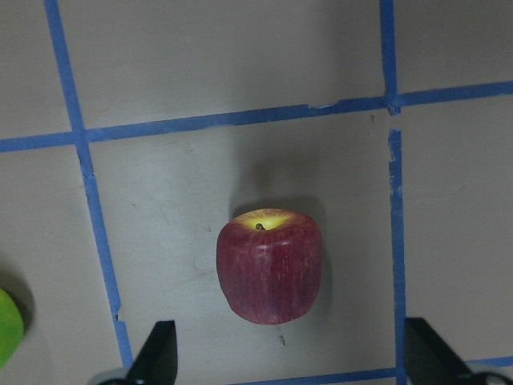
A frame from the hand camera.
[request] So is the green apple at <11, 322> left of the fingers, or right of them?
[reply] left
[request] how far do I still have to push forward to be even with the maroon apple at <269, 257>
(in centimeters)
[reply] 7.3
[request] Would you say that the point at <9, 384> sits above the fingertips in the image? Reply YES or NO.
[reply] NO
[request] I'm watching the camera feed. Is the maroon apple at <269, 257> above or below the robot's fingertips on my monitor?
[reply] above
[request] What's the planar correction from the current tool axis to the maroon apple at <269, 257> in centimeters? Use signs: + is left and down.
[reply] [0.6, -1.0]
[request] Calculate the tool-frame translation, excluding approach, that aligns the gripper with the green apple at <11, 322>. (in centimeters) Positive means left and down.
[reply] [21.1, 6.1]
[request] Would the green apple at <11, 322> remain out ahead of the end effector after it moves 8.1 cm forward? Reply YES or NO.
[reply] YES
